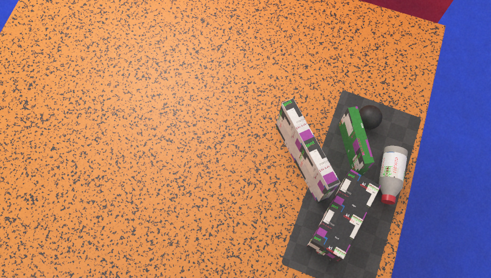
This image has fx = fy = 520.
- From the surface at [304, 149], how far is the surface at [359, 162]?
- 0.14 m
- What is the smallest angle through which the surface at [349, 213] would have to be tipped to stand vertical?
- 90°
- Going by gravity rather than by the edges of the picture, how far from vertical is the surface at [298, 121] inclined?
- 90°
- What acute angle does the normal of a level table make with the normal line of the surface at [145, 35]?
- 0°
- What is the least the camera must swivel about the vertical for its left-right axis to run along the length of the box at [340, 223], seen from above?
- 59°
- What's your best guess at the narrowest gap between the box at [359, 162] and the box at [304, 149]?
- 0.08 m
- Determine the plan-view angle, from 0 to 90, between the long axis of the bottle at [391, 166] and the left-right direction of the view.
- 76°
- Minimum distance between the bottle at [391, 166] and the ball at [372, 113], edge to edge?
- 0.05 m
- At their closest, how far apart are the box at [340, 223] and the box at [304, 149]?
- 0.01 m
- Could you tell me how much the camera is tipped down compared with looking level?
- 70°
